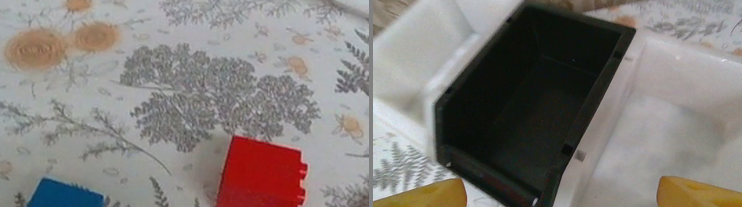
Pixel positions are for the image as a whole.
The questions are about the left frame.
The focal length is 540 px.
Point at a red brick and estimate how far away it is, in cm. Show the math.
Location: (262, 178)
Edges: (223, 173), (305, 193)
Span in the image = sqrt((305 - 223)^2 + (193 - 173)^2) = 84 px
True span: about 4.3 cm
Distance from the camera = focal length * true span / span in the image = 540 * 4.3 / 84 = 27.6 cm
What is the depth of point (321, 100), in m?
0.36
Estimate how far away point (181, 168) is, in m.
0.31
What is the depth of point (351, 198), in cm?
31.0
